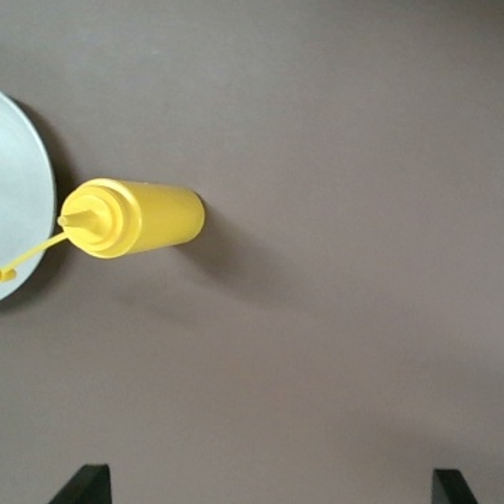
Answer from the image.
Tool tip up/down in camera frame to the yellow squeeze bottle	Up.
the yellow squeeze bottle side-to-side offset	Left 10.3 cm.
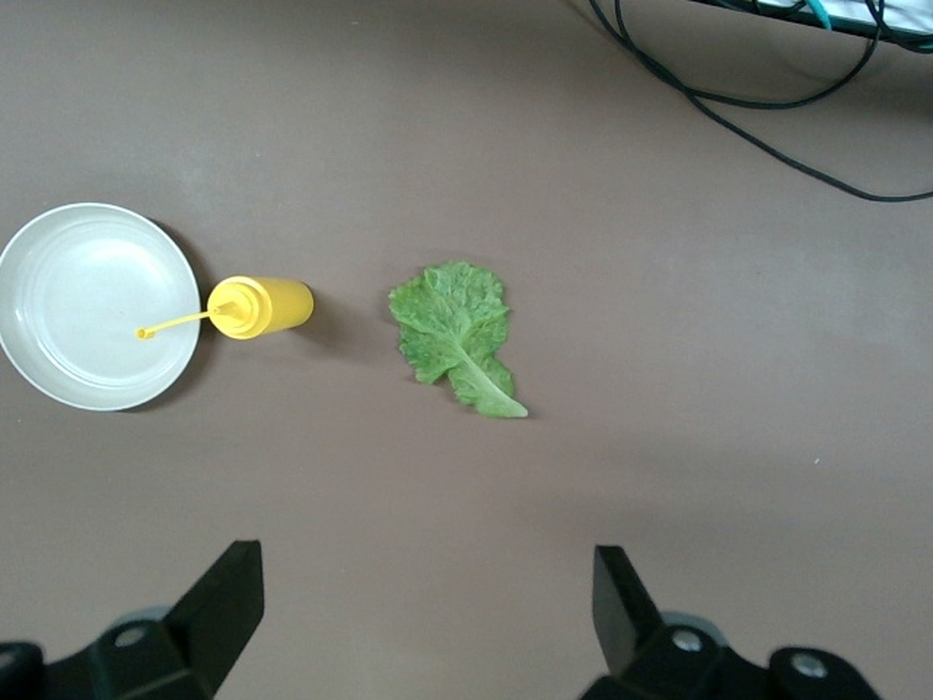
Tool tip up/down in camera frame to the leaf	Up.
